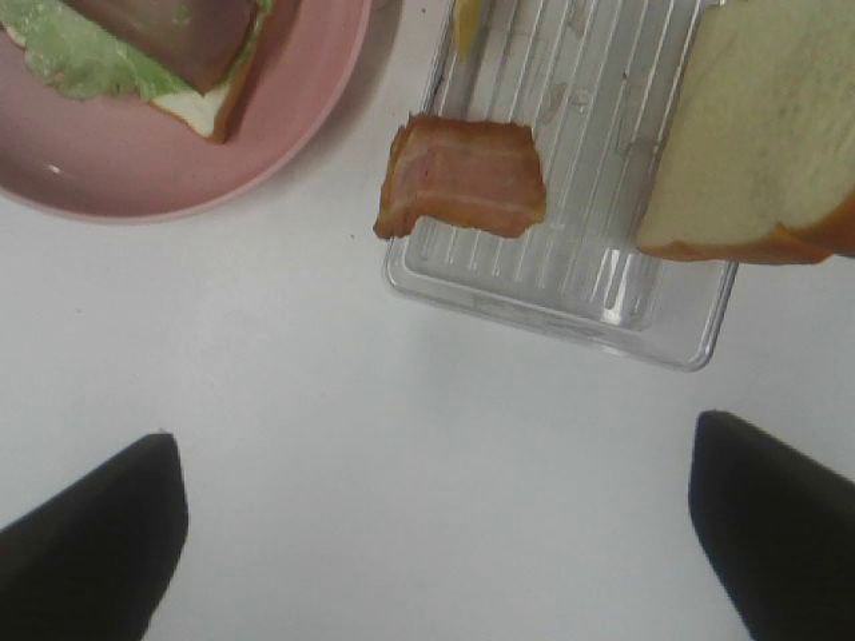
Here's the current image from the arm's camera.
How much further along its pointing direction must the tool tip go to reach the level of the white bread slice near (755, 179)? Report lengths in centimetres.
11.5 cm
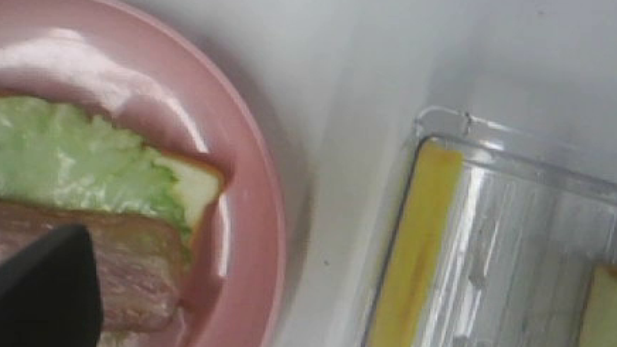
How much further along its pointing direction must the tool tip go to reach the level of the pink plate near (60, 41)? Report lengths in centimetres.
18.0 cm
